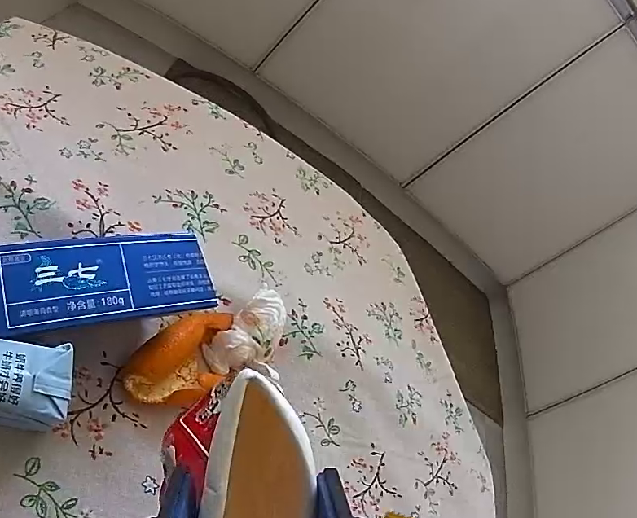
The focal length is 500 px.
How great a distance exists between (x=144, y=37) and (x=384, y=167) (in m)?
0.57

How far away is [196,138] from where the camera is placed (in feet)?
1.28

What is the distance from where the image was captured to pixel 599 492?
2.443 feet

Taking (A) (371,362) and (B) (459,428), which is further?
(B) (459,428)

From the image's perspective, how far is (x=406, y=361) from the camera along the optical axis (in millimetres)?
441

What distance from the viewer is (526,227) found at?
113.0 centimetres

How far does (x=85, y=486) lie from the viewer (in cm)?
20.5

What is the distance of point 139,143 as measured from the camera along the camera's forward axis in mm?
348

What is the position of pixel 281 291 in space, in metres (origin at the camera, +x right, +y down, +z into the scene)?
(-0.026, 0.023, 0.355)

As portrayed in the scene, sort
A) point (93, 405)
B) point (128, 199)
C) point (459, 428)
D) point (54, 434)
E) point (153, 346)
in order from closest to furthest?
point (54, 434) → point (93, 405) → point (153, 346) → point (128, 199) → point (459, 428)

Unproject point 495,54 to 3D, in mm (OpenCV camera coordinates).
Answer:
(340, -400, 866)

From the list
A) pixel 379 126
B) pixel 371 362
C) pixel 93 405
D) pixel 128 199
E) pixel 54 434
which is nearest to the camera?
pixel 54 434

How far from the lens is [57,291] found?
0.19 meters

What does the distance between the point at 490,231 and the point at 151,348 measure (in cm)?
104.2

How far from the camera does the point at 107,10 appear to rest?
883 millimetres

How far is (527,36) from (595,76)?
166 mm

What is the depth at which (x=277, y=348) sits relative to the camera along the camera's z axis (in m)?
0.33

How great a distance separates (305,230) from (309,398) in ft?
0.50

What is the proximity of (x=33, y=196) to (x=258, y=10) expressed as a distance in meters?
0.74

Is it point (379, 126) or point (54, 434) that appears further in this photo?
point (379, 126)

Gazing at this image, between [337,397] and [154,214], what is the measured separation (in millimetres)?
179

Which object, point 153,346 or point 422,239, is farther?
point 422,239

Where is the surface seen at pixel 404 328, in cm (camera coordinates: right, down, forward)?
(8.2, 6.4, 46.9)
